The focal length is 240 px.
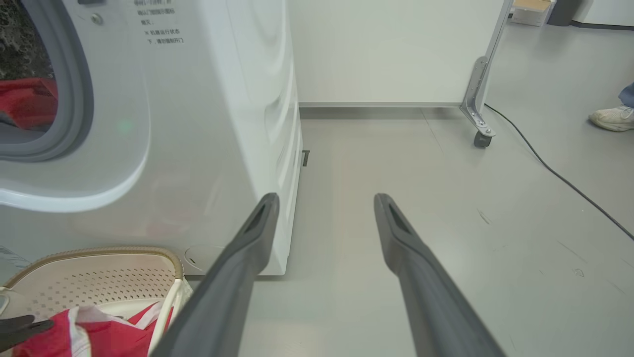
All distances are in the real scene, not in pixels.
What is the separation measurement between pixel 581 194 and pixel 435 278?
2.702 feet

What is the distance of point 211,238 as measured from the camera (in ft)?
1.224

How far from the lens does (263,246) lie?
8.4 centimetres

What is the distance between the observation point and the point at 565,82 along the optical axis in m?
1.110

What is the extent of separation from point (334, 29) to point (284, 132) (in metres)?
0.410

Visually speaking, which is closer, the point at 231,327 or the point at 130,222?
the point at 231,327

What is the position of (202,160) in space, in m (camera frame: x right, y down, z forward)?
(-0.127, -0.039, 0.267)

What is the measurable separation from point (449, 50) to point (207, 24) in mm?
770

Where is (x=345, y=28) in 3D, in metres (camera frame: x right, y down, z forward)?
(0.081, -0.479, 0.683)

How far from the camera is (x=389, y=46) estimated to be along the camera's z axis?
71.0 centimetres

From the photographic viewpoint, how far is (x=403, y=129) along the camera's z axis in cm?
87.4

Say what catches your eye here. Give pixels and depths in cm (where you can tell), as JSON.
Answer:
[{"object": "castor", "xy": [483, 139], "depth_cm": 73.1}, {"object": "black cable", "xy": [570, 184]}]

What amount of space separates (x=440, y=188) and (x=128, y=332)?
2.295ft

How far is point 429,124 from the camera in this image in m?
0.887

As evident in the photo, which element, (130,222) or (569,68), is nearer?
(130,222)

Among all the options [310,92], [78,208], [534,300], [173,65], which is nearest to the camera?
[173,65]

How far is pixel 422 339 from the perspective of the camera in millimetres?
60

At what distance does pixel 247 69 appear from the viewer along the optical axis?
27.7 cm
